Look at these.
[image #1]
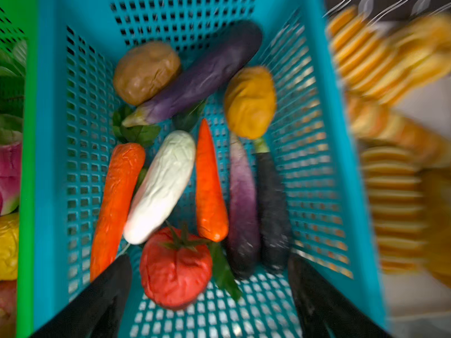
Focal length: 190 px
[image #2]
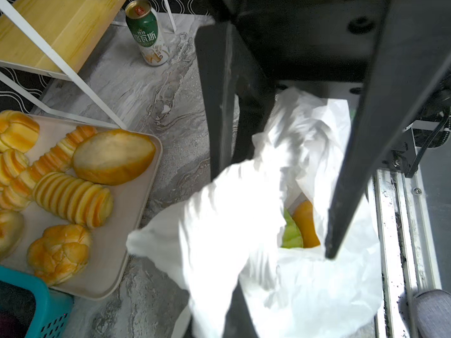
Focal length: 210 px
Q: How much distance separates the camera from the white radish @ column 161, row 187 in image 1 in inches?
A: 7.9 inches.
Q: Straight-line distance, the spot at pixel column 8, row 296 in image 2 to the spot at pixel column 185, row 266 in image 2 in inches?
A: 16.6 inches.
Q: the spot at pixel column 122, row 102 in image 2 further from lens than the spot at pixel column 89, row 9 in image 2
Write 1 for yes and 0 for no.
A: 1
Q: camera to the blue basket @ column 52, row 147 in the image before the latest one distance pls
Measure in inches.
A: 5.6 inches.
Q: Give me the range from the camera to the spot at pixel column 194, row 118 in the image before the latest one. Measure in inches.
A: 9.7 inches.
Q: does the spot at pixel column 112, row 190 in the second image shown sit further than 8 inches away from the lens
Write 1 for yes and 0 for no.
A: 1
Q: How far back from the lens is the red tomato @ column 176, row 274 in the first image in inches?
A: 6.9 inches.
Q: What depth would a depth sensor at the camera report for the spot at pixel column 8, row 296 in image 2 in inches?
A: 12.6 inches.
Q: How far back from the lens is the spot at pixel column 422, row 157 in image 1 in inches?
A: 10.7 inches.
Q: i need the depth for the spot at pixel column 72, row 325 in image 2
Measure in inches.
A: 13.2 inches.
